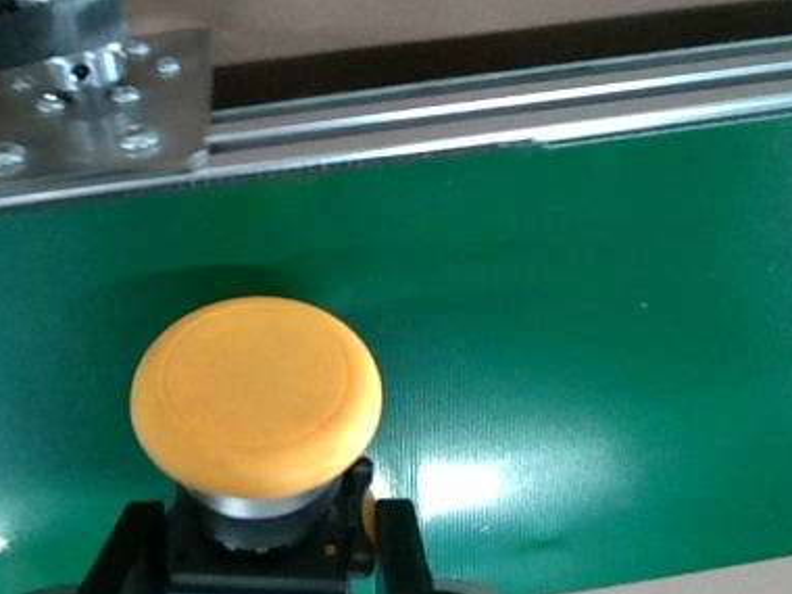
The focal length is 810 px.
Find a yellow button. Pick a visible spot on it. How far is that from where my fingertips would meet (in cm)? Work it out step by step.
Where the fingertips would meet: at (270, 545), depth ~ 16.4 cm
Yellow button: at (257, 399), depth ~ 12.2 cm
Forward = object depth - fingertip depth = 12.2 - 16.4 = -4.2 cm
Right of the fingertips ~ 0.1 cm
Down from the fingertips ~ -3.8 cm
Total distance = sqrt(forward**2 + right**2 + down**2) = sqrt((-4.2)**2 + 0.1**2 + (-3.8)**2) = 5.7 cm
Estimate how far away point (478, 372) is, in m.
0.173
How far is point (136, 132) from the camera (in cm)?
15.0
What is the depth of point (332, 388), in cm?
12.4
